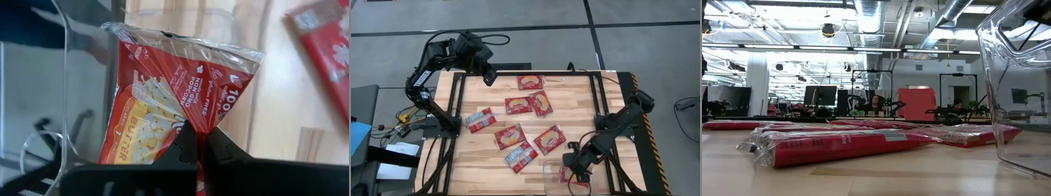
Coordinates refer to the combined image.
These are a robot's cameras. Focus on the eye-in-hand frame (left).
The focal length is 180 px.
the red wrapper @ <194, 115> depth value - 9 centimeters
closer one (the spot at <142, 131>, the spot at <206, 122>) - the spot at <206, 122>
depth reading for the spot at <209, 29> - 22 centimeters
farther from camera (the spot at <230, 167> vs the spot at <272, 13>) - the spot at <272, 13>
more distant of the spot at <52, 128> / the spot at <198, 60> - the spot at <52, 128>
